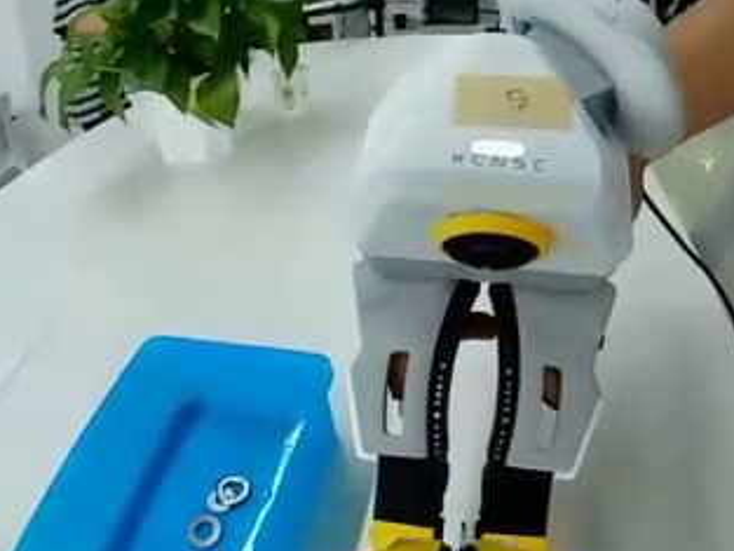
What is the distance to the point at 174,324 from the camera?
37.4cm

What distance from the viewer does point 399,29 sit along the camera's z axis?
577.2 centimetres

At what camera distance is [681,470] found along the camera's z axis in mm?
211

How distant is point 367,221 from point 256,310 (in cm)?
27.6

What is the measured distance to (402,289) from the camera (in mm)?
158

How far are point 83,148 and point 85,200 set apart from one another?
15.33 inches

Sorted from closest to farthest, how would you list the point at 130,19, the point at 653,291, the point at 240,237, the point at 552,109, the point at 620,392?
1. the point at 552,109
2. the point at 620,392
3. the point at 653,291
4. the point at 240,237
5. the point at 130,19

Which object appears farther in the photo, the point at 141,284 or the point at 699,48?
the point at 141,284

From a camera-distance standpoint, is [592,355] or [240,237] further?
[240,237]

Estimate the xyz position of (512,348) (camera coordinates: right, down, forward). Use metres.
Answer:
(0.046, 0.023, 0.152)

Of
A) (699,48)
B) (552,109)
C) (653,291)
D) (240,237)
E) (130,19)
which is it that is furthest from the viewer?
(130,19)

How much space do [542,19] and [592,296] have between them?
0.086m

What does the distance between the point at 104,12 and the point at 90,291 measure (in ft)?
1.348

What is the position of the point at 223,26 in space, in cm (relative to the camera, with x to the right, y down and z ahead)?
(-18.3, -30.0, 53.2)

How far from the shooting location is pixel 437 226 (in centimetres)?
10.6

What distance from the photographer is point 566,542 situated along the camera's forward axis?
193 mm

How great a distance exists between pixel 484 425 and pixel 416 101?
207 mm

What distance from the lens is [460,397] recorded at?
0.281 meters

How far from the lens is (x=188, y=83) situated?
55.7 cm

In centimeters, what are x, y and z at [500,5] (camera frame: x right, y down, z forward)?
(3.2, -7.2, 11.3)

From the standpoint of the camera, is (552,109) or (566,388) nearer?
(552,109)

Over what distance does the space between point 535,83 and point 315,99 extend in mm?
882

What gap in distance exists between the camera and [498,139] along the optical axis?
0.094 metres
